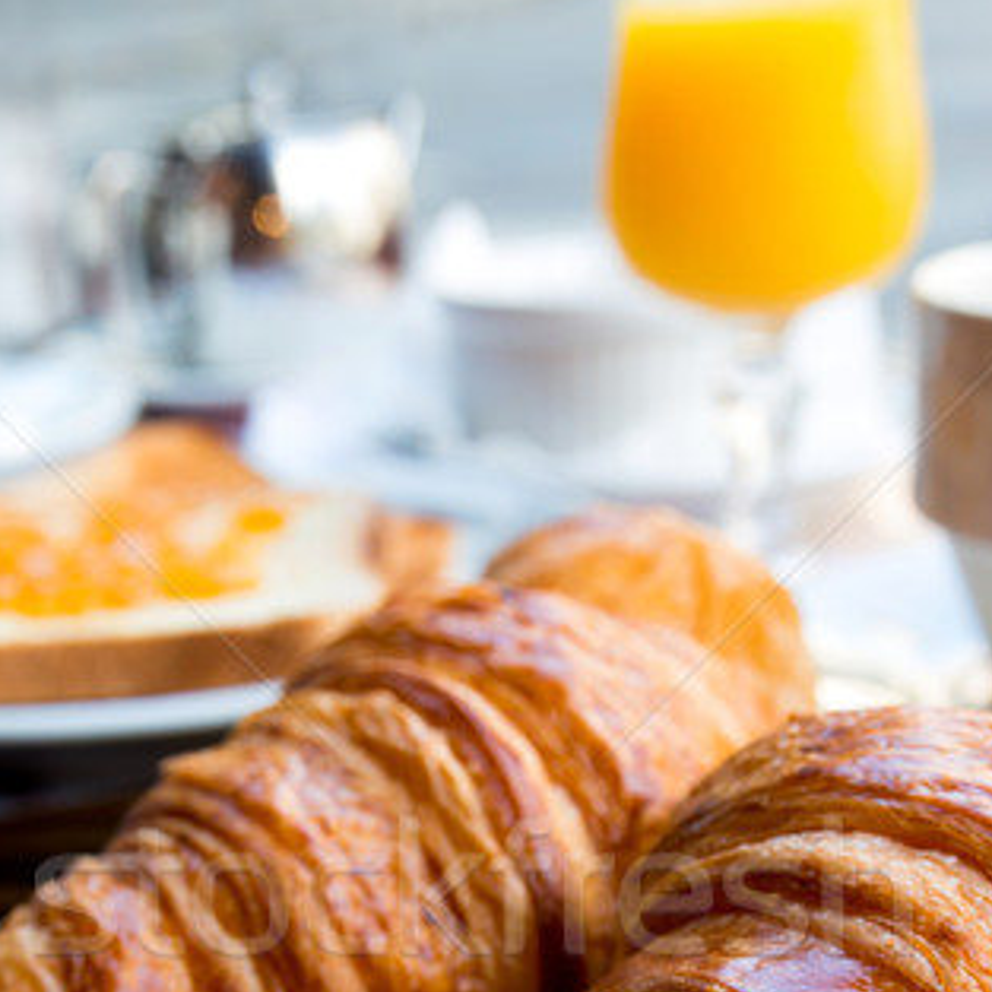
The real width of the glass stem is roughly 0.014 m.
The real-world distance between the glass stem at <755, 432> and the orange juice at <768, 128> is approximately 0.091 m.
